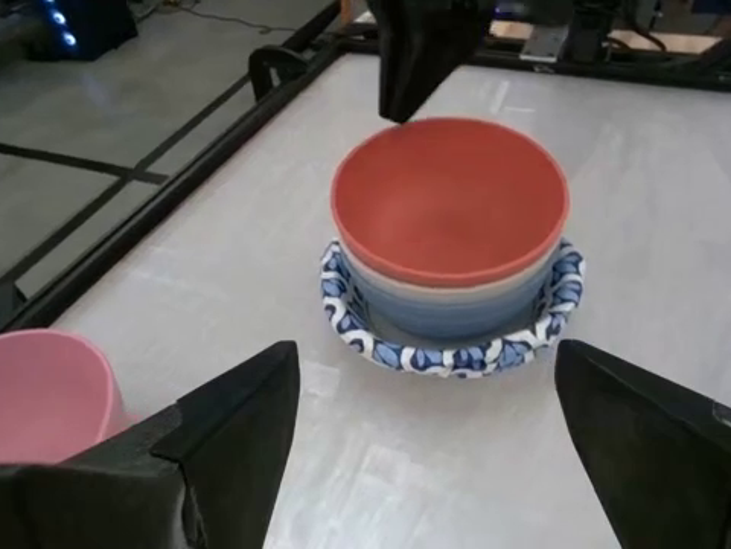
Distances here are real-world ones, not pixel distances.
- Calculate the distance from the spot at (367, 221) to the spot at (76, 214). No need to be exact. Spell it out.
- Two hundred twenty-two centimetres
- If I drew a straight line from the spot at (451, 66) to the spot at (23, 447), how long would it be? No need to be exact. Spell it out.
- Thirty-seven centimetres
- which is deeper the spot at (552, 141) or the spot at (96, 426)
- The spot at (552, 141)
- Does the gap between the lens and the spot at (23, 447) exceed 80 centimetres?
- Nope
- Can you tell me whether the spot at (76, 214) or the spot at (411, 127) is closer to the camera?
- The spot at (411, 127)
